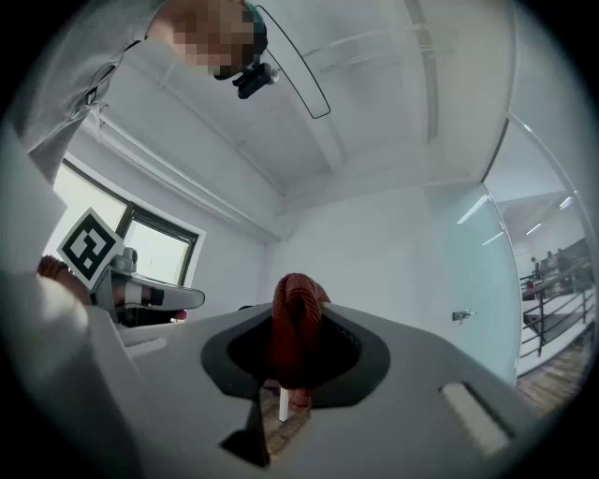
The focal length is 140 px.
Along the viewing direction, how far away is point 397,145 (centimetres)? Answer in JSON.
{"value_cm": 172.8}
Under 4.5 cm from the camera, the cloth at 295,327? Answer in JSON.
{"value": false}
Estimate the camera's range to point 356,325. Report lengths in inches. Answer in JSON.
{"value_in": 2.7}
